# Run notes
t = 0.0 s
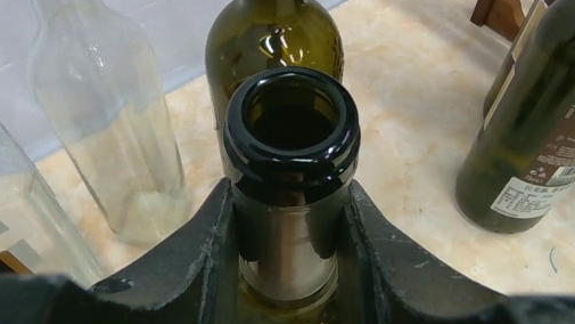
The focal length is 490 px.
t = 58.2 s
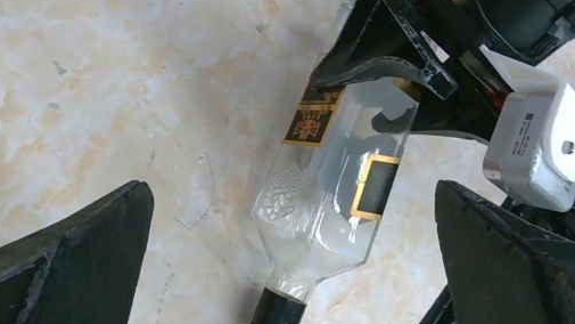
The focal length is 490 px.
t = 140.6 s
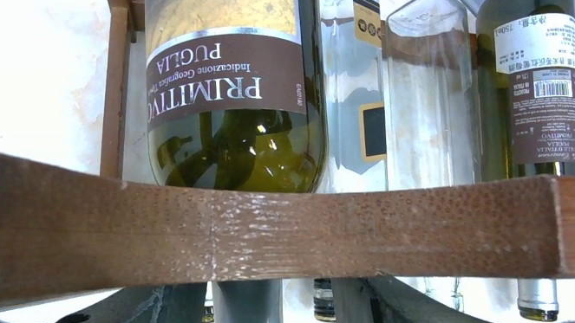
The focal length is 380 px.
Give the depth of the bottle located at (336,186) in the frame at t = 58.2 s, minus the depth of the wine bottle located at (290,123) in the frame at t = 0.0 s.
18.6 centimetres

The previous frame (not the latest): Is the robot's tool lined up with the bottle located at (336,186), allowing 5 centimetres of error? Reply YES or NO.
NO

